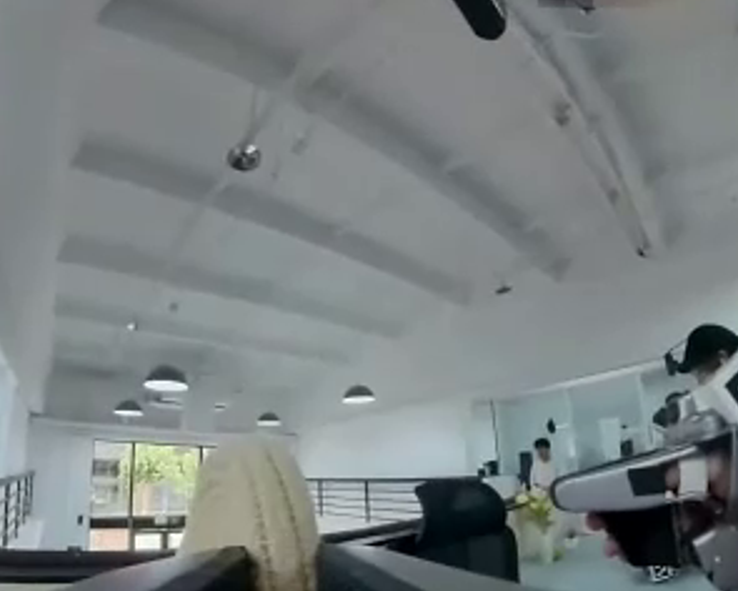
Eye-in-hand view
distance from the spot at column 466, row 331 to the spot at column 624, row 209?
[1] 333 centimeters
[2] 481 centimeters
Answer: 1
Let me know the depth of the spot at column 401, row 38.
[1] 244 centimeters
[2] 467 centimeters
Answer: 1
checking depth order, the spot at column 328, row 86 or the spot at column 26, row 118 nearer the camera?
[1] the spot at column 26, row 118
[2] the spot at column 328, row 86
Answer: 1
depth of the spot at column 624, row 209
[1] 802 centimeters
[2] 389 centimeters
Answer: 2
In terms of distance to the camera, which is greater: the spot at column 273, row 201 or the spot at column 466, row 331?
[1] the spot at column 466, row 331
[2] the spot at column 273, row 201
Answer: 1
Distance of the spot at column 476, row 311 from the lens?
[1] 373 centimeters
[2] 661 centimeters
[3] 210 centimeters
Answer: 2
